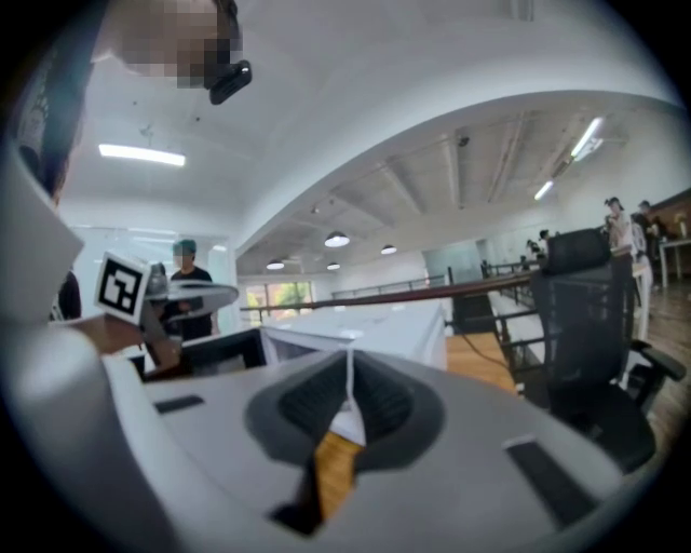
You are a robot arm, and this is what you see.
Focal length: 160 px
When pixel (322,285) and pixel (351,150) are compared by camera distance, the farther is pixel (322,285).
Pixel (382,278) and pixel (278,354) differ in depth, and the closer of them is pixel (278,354).
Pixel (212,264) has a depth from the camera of 2.84 metres.
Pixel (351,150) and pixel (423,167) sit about 2.76 metres from each other.
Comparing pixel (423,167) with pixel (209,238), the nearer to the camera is pixel (209,238).
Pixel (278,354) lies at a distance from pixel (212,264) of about 3.65 metres.
